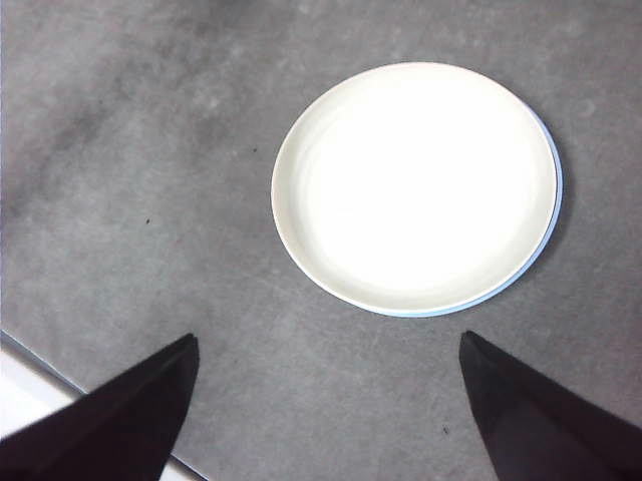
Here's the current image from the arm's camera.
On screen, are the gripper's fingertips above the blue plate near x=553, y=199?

nope

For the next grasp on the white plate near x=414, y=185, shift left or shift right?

right

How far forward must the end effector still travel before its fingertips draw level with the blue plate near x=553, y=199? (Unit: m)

0.19 metres

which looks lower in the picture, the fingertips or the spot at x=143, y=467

the spot at x=143, y=467

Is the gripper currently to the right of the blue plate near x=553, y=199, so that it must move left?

nope

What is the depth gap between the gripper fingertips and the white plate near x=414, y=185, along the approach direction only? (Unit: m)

0.24 metres

